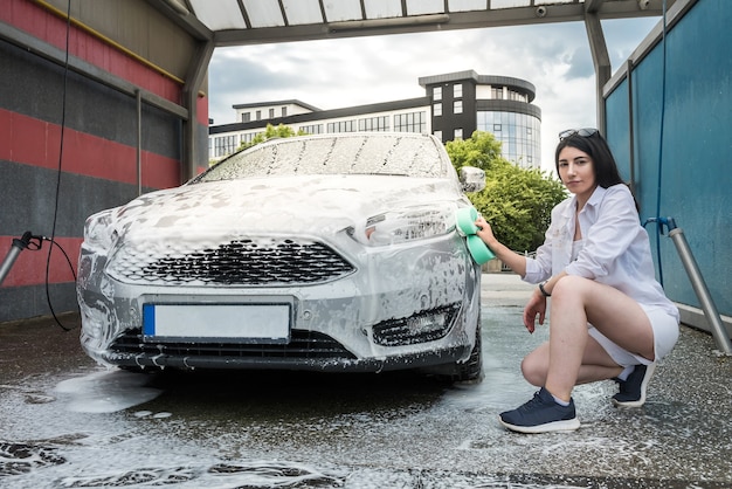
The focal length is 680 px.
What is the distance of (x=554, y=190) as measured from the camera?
41.9 metres

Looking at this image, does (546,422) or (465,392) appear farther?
(465,392)

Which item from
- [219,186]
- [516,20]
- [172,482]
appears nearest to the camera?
[172,482]

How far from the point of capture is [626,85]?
25.9 feet

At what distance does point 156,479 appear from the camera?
1.95 m

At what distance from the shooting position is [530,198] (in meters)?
38.7

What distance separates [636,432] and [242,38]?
28.4ft

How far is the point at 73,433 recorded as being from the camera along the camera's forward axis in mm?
2451

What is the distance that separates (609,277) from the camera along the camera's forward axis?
8.48 feet

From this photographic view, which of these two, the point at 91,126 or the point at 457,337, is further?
the point at 91,126

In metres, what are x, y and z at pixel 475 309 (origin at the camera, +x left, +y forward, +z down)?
(-0.48, 2.99, 0.28)

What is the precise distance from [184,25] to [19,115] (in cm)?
365

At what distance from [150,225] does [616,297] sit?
1884mm

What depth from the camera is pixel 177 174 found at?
999 centimetres

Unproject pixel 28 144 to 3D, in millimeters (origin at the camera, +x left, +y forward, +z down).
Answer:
(3200, 6461, -948)

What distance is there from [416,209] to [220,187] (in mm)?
1094

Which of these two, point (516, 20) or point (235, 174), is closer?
point (235, 174)

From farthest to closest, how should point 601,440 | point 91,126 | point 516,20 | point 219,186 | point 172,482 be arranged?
point 516,20, point 91,126, point 219,186, point 601,440, point 172,482

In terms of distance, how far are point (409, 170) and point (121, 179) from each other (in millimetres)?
5609

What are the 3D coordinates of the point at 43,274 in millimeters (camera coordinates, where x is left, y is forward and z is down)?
(3132, 6621, 290)

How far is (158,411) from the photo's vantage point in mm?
2805

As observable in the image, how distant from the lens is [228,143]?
250ft

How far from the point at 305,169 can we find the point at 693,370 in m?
2.39
